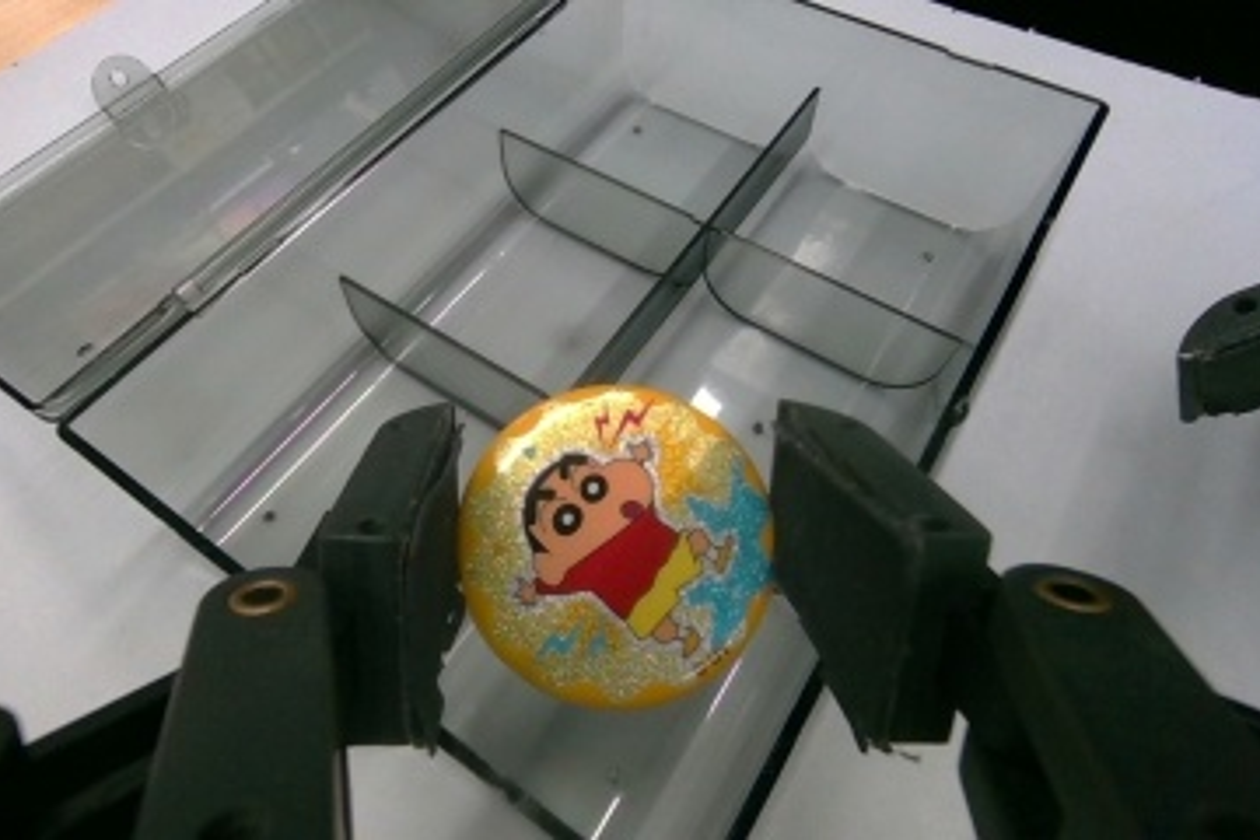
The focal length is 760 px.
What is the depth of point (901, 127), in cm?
19.1
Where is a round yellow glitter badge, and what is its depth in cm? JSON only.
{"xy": [614, 519], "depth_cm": 8.8}
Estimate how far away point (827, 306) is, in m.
0.165
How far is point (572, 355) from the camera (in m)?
0.181
